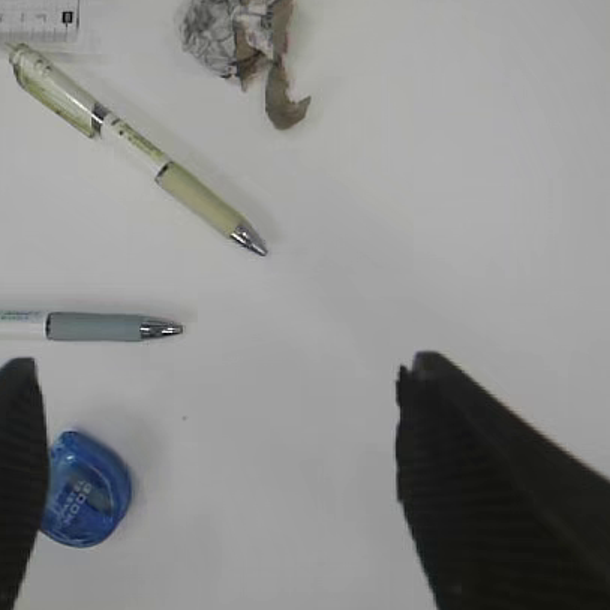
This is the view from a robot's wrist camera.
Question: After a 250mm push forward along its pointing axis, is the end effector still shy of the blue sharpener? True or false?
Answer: False.

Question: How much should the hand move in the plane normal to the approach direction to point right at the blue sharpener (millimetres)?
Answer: Left 50mm, down 141mm.

